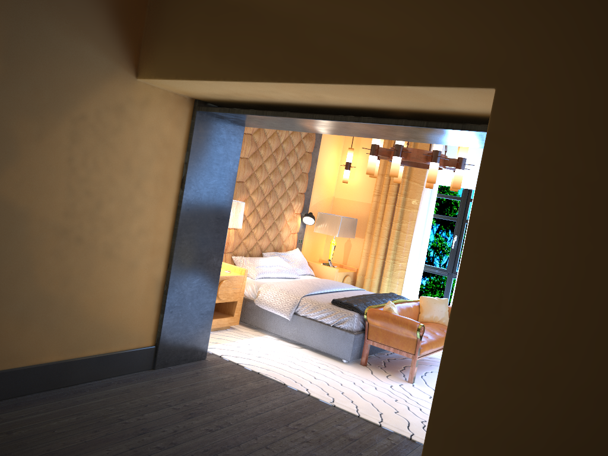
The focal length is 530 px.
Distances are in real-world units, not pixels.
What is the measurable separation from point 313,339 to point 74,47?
3541 mm

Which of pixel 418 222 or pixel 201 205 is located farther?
pixel 418 222

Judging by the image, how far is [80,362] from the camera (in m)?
3.72

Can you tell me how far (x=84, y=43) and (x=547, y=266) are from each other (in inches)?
117

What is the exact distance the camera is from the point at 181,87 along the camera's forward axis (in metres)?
3.71

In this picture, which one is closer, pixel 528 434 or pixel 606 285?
pixel 606 285

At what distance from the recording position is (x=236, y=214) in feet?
18.8

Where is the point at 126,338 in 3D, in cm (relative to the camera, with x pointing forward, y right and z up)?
(404, -136, -76)

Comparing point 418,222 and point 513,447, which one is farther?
point 418,222

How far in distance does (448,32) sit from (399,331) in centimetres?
331

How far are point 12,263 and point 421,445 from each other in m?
2.99

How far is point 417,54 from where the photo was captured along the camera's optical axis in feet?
8.23

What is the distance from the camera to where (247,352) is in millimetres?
5134

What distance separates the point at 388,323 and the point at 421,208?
2633mm

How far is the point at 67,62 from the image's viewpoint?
3268mm

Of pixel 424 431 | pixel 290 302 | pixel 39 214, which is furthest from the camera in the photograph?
pixel 290 302

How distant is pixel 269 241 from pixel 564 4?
526 cm

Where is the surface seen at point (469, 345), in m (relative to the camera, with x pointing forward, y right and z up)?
(2.32, 0.73, -0.47)

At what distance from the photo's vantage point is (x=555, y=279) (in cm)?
213

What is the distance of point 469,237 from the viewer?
2.34 m

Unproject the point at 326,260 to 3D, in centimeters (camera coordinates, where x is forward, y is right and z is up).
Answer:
(834, 35, -34)

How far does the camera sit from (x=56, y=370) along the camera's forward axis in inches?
141

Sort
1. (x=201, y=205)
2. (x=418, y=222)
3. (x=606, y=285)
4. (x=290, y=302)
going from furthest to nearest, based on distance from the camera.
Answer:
(x=418, y=222)
(x=290, y=302)
(x=201, y=205)
(x=606, y=285)
